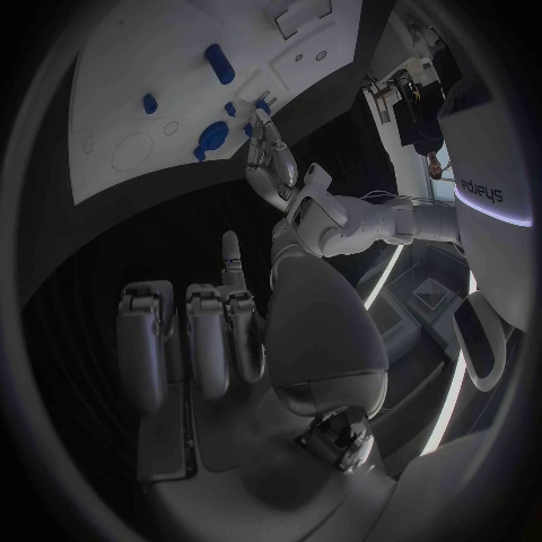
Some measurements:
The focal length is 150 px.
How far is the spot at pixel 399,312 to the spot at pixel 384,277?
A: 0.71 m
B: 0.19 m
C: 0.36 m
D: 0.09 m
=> A
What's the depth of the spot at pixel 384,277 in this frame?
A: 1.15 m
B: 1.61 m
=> B
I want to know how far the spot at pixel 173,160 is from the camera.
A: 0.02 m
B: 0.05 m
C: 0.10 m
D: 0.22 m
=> D
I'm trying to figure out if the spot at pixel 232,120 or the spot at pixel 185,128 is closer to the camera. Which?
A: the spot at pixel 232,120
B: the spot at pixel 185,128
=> B
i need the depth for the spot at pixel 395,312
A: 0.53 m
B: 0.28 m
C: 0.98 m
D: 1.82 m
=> D
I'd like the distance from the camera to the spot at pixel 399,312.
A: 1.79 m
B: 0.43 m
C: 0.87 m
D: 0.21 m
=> A
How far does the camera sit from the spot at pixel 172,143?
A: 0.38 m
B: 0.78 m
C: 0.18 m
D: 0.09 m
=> C
